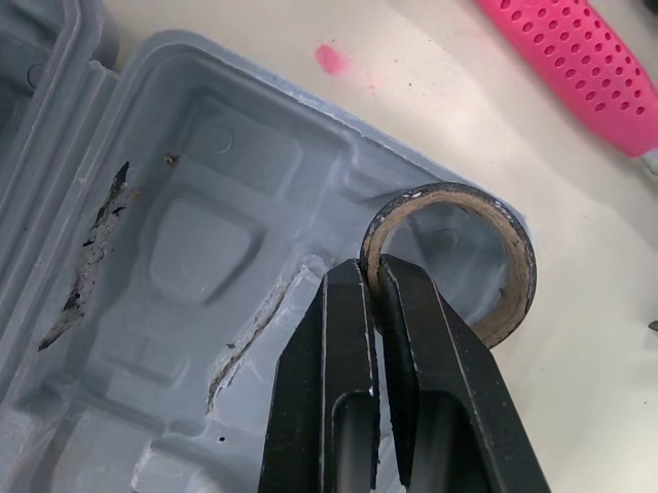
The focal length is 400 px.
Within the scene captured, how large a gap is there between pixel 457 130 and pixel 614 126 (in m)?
0.05

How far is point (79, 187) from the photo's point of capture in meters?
0.10

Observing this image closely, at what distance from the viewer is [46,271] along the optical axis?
0.348 ft

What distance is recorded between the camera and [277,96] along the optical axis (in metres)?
0.11

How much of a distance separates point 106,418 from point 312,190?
9.7cm

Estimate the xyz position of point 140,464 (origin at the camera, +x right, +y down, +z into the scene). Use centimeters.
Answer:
(-6.2, 7.1, 13.0)

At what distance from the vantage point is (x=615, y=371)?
0.14 meters

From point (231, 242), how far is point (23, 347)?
2.46 inches

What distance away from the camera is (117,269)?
0.11m

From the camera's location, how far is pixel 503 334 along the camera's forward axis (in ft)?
0.30

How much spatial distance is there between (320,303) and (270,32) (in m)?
0.09

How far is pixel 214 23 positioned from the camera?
118 mm

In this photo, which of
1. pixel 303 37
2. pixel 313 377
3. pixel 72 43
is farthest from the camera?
pixel 303 37

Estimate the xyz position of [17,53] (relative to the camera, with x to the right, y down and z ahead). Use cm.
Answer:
(-8.2, -5.1, 10.6)

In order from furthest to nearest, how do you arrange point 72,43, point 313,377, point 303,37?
point 303,37 → point 72,43 → point 313,377

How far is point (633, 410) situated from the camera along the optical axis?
0.15 metres

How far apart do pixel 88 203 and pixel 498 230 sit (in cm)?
10.2

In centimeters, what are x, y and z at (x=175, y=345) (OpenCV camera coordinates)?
(-4.8, 3.1, 12.5)

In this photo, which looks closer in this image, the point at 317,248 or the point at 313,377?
the point at 313,377

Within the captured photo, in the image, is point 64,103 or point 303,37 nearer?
point 64,103

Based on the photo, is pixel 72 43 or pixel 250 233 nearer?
pixel 72 43

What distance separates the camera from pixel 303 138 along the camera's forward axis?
116 millimetres

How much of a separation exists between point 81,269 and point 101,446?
0.06 metres
